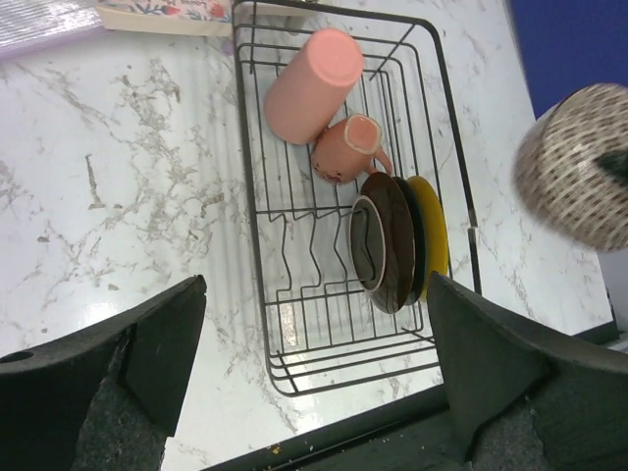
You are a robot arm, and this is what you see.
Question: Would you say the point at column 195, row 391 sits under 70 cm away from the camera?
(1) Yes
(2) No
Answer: (1)

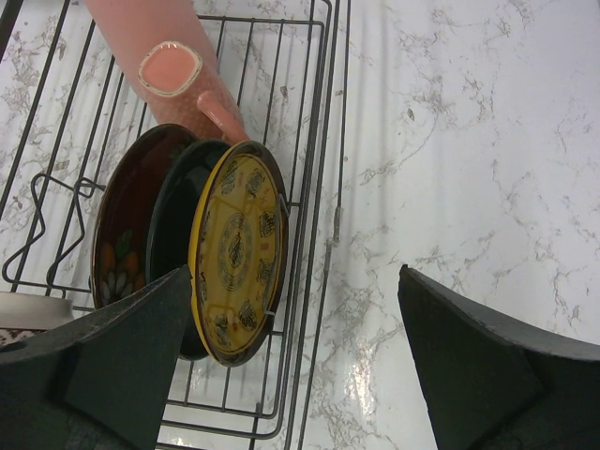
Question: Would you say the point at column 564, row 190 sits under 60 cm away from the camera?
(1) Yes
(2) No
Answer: (1)

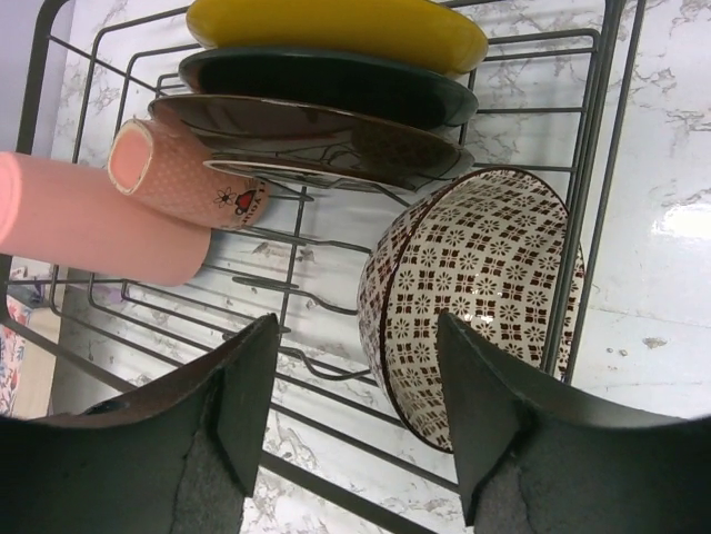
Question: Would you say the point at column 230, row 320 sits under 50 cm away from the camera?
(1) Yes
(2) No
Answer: (1)

